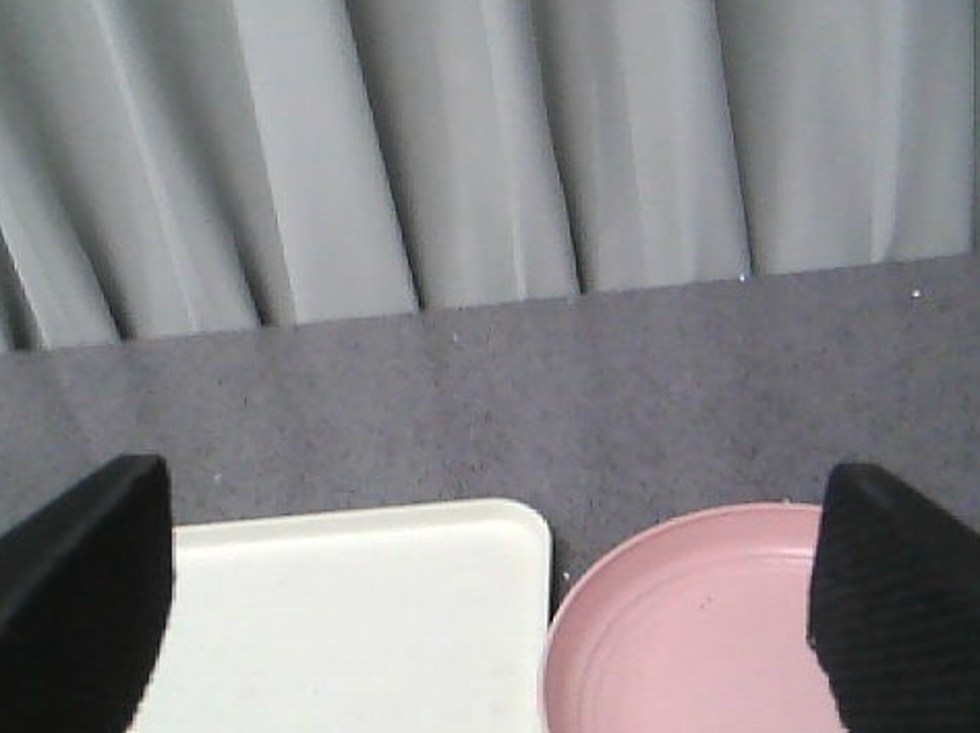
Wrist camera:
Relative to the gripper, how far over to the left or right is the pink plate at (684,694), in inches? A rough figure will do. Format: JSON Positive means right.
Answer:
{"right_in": 3}
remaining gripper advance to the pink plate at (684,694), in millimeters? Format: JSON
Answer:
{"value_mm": 235}
